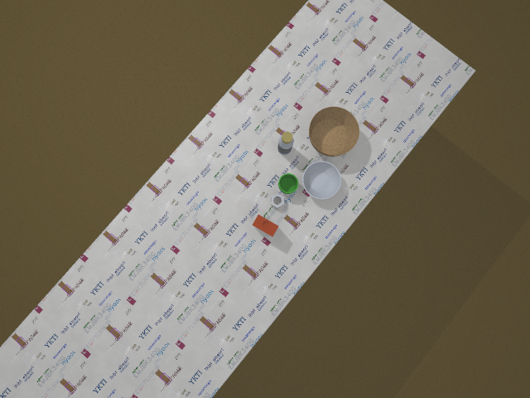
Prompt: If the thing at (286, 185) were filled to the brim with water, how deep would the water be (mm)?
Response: 38

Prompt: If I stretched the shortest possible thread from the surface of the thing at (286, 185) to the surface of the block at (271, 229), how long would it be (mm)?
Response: 93

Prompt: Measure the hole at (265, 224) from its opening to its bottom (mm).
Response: 6

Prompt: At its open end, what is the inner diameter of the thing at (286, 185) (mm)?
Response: 52

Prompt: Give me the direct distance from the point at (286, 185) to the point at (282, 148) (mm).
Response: 120

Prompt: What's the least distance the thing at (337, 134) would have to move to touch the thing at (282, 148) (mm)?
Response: 50

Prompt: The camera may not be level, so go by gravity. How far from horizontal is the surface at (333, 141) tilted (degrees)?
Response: 0

